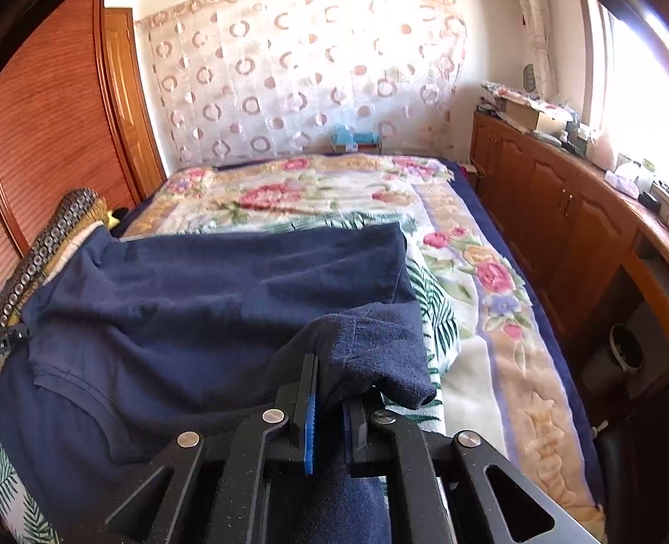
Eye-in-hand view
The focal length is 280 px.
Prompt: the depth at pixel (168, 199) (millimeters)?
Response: 1097

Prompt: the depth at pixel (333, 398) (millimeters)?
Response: 87

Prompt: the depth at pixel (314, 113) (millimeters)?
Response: 1716

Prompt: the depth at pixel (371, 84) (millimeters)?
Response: 1562

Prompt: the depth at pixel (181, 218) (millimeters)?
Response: 959

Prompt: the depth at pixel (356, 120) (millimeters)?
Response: 1737

